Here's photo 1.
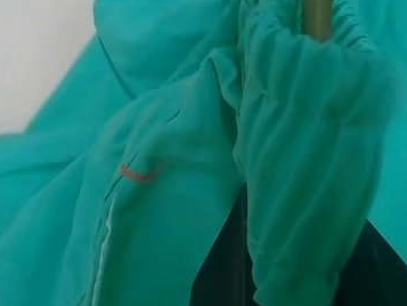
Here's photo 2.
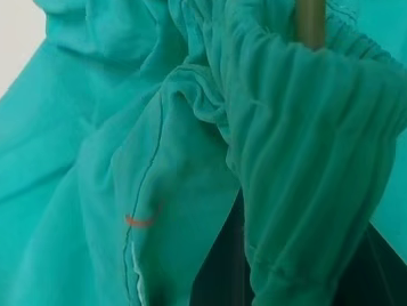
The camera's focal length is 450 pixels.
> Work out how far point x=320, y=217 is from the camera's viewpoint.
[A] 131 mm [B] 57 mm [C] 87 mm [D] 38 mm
B
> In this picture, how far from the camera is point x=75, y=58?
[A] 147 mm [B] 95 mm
A
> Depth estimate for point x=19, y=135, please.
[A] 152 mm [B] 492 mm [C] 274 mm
A
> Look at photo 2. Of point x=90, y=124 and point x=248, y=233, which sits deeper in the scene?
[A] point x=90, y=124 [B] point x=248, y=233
A
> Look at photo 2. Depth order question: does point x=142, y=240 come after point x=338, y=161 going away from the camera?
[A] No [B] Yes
B
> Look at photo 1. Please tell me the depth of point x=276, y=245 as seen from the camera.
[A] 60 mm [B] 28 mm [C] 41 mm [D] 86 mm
A
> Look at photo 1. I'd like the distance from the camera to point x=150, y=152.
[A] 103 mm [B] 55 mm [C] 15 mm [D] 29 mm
A
